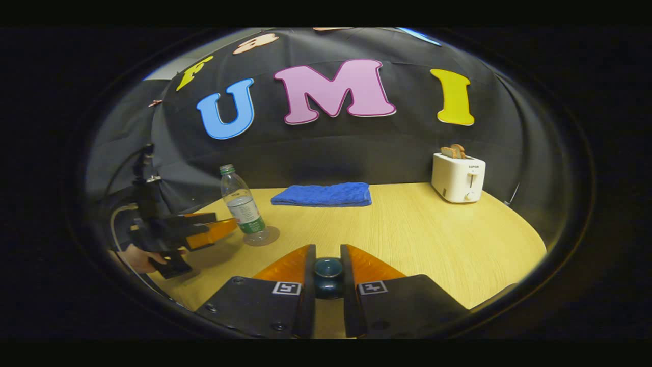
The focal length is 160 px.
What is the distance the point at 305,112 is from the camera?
42.0 cm

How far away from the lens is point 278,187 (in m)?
0.665

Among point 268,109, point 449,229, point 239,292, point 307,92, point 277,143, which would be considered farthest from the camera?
point 277,143

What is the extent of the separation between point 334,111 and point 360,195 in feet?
1.020

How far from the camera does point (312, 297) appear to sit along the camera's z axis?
0.065 m

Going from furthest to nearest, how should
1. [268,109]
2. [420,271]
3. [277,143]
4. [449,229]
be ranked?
[277,143] → [268,109] → [449,229] → [420,271]

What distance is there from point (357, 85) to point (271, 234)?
0.538 metres

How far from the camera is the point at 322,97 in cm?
37.5

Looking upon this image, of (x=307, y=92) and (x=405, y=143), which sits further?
(x=405, y=143)

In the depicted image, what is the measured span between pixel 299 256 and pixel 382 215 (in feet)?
1.063

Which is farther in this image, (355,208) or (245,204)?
(355,208)

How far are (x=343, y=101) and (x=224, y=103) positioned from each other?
1.548 feet

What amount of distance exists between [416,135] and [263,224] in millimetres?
548

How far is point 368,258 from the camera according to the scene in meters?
0.111

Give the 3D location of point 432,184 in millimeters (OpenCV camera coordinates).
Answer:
(406, -50, 482)

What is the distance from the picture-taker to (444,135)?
370 mm

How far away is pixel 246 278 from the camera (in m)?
0.069

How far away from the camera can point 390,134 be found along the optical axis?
43.2 centimetres

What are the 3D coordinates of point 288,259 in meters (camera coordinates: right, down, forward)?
(-0.031, 0.058, 0.111)

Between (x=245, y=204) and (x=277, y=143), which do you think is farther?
(x=277, y=143)

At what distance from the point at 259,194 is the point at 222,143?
327 mm

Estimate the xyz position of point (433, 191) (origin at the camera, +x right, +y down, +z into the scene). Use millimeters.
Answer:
(391, -18, 459)

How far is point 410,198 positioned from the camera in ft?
1.468
